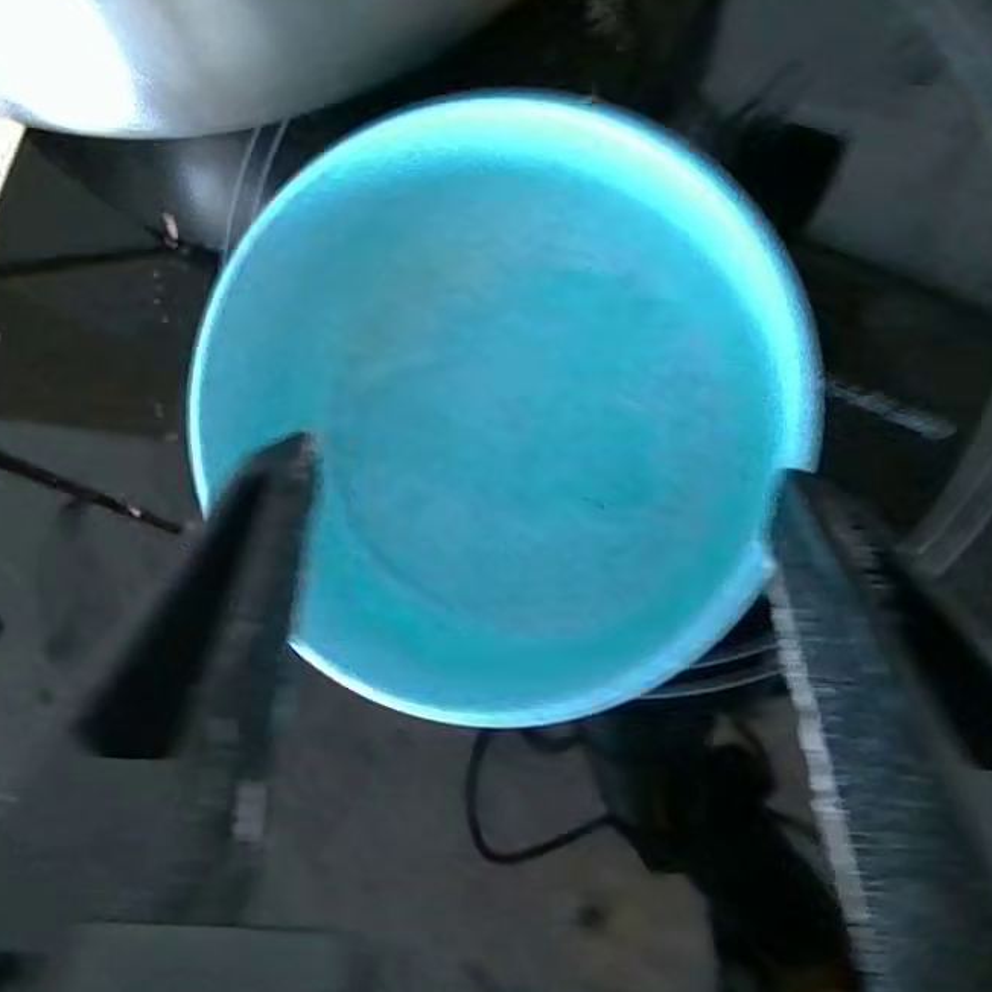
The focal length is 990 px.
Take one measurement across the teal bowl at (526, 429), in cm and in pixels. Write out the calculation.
Actual size ~ 11.2 cm
Edges: (343, 142), (680, 670)
Apparent size = sqrt((680 - 343)**2 + (670 - 142)**2) = 626 px
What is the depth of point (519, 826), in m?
0.230
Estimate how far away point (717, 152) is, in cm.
21.7
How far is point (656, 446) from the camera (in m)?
0.202
